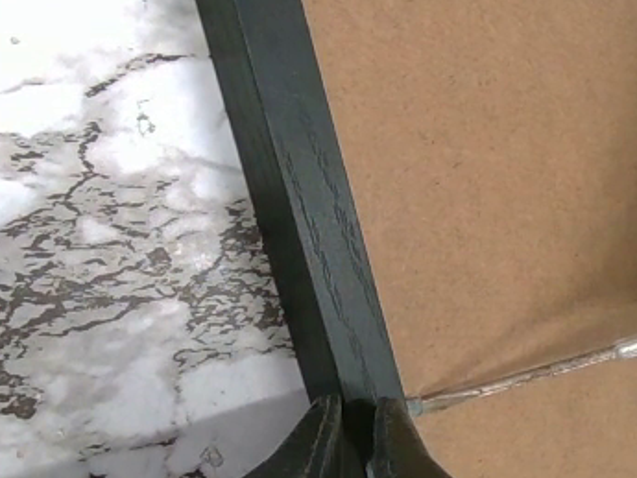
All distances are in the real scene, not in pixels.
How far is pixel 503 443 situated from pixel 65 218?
0.112 metres

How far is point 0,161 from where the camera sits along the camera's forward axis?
0.433 feet

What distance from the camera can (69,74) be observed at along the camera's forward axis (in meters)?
0.139

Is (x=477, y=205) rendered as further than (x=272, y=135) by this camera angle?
Yes

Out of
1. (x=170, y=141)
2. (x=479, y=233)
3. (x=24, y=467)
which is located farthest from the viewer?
(x=479, y=233)

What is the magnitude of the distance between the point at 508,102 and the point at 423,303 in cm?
5.8

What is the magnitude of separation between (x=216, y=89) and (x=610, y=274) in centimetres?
11.9

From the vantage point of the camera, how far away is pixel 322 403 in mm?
139

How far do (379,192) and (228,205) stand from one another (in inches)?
1.31

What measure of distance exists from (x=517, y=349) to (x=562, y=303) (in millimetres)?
20

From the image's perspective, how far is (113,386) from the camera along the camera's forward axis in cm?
13.7

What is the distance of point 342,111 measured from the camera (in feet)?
0.519

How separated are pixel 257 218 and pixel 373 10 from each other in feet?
0.176

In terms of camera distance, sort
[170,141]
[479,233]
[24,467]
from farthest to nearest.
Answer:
[479,233]
[170,141]
[24,467]

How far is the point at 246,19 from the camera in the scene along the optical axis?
14.6 centimetres

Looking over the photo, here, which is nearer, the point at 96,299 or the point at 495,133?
the point at 96,299

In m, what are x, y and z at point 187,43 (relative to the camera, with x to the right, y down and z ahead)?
(-0.025, -0.038, 0.152)

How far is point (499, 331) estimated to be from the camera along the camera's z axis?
0.573 ft

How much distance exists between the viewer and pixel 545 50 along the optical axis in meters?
0.192

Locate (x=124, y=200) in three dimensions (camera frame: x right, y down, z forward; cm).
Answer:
(-3.6, -0.7, 14.2)

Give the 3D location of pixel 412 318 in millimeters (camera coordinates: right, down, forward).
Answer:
(21, 18, 162)

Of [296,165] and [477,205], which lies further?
[477,205]

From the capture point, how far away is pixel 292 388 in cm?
15.5
